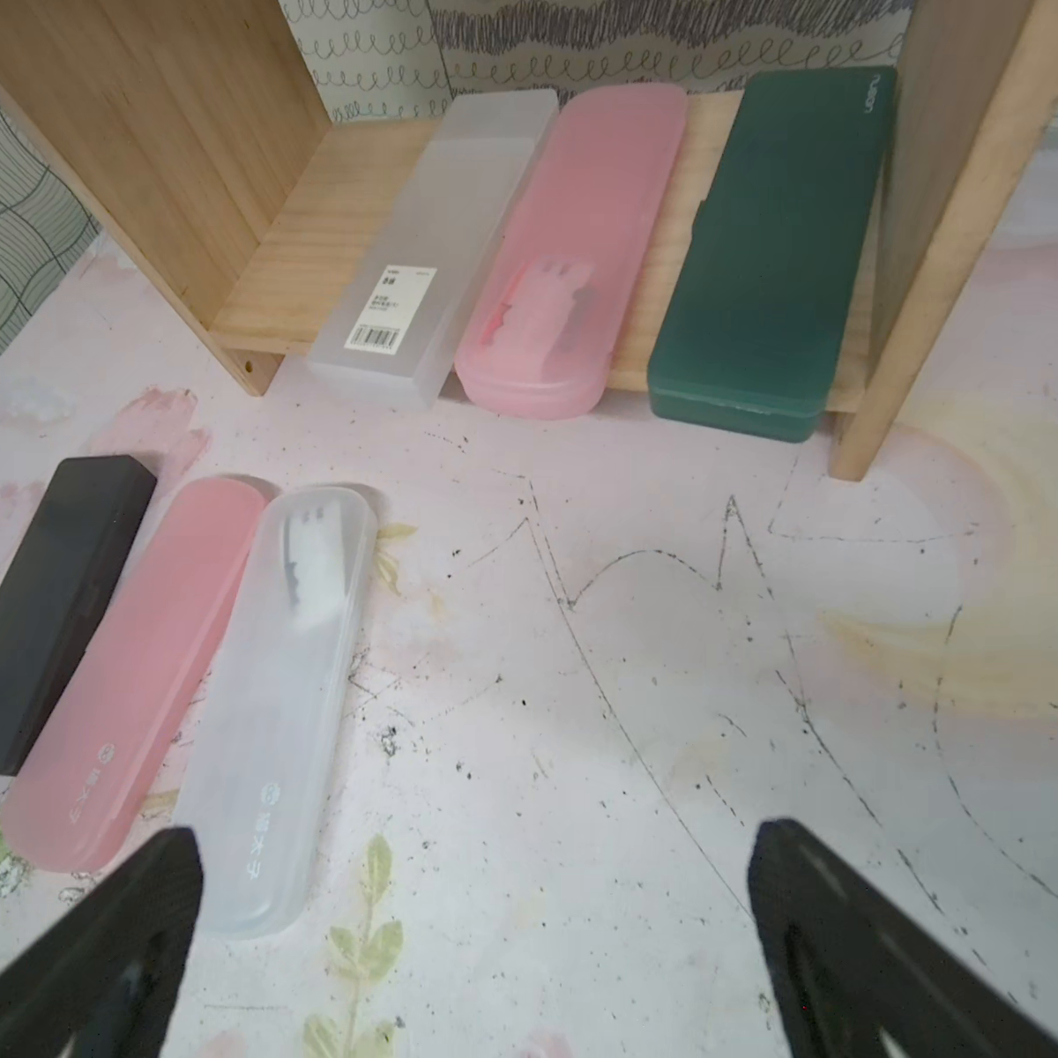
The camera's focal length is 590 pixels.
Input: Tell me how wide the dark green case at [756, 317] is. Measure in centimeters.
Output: 7.1cm
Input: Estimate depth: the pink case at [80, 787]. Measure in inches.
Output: 12.4in
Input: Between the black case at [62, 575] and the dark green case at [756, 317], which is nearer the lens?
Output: the dark green case
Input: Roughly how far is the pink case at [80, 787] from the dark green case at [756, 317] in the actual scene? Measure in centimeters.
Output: 39.4cm
